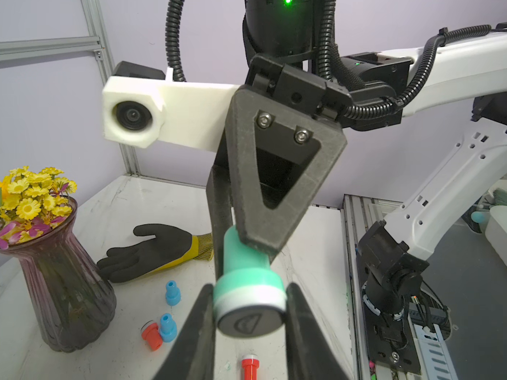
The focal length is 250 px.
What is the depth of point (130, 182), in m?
0.80
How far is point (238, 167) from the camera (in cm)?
10.6
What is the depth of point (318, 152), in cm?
12.5
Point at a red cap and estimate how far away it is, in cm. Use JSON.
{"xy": [150, 330], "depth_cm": 38.9}
